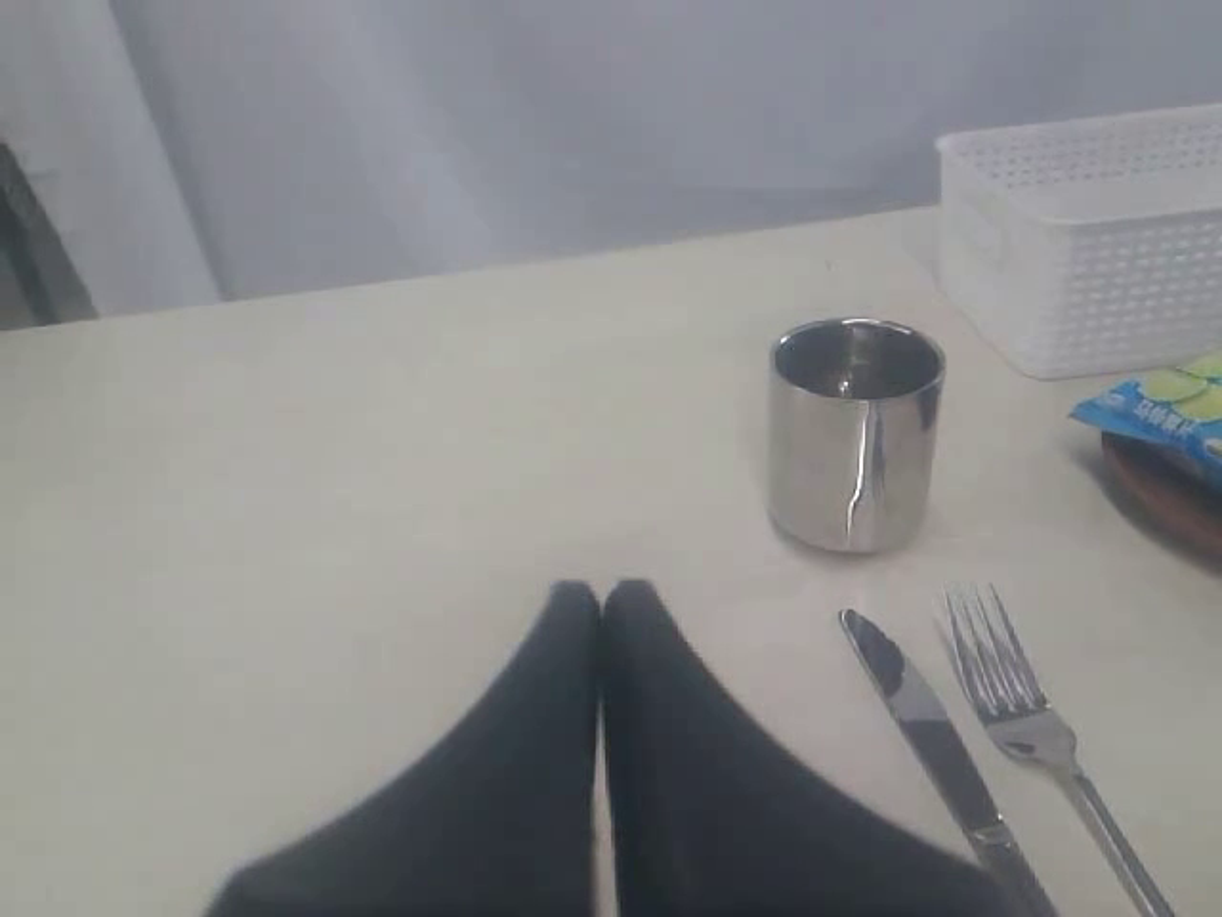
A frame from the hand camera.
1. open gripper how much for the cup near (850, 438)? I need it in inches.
2.4
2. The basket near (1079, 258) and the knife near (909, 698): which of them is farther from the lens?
basket
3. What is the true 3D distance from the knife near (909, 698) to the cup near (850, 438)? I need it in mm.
91
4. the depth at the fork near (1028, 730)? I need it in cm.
30.2
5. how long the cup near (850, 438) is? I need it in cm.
9.4
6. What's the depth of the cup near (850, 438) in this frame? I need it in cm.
34.4
